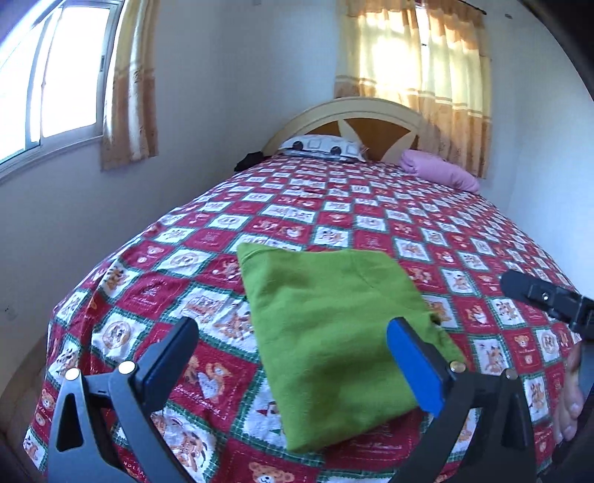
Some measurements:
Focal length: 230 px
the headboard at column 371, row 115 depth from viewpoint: 4.9 feet
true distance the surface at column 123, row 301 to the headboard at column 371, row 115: 6.3 feet
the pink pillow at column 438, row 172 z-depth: 3.8 feet
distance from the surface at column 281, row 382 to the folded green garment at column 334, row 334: 0.2 feet
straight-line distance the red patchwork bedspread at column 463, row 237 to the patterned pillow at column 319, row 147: 3.9 feet
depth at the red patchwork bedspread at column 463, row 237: 1.7 feet
